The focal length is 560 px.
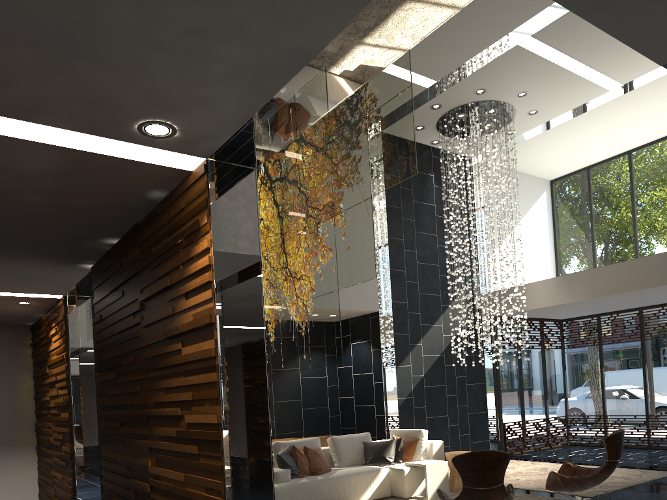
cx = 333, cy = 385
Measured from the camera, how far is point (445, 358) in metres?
10.4

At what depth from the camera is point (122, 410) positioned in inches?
187

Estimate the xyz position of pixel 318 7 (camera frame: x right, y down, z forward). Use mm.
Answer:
(-52, -1328, 1976)

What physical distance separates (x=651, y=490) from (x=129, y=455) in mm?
6218

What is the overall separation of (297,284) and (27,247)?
2255 mm

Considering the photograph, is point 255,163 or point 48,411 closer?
point 255,163

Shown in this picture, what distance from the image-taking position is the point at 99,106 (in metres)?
2.54

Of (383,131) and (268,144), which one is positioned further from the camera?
(383,131)

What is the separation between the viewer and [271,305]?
16.7 feet

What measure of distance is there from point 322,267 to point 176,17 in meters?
2.51

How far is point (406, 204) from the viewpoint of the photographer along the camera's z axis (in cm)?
1000

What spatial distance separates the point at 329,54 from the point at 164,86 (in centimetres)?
73

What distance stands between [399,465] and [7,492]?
606 centimetres

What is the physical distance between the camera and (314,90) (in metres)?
2.51

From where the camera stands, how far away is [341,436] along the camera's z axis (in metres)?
7.90

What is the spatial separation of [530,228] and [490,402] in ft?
13.2

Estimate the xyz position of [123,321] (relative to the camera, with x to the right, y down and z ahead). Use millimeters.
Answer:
(-1723, -516, 4606)

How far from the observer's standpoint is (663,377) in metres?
10.8

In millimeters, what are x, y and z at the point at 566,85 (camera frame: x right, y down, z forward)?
(3554, -4570, 8572)

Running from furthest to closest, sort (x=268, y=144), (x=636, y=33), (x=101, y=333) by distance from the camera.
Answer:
1. (x=101, y=333)
2. (x=268, y=144)
3. (x=636, y=33)

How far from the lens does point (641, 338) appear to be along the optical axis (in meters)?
11.1

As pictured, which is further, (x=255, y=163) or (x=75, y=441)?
(x=75, y=441)

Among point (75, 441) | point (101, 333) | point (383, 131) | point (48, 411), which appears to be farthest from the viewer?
point (48, 411)
